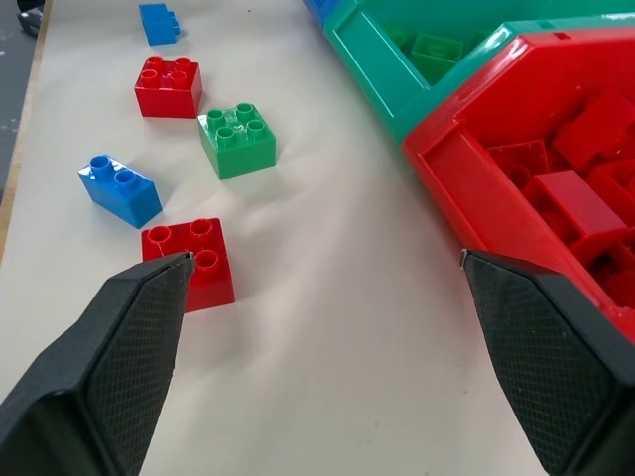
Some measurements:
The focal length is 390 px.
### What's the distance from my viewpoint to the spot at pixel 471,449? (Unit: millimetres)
About 135 mm.

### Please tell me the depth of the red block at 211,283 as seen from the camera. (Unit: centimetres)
About 14.7 cm.

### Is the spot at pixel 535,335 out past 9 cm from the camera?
No.

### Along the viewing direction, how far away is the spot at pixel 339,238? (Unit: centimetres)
About 19.6 cm.

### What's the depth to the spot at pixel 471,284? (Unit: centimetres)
About 10.2 cm.

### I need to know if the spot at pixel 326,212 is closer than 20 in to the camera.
Yes.

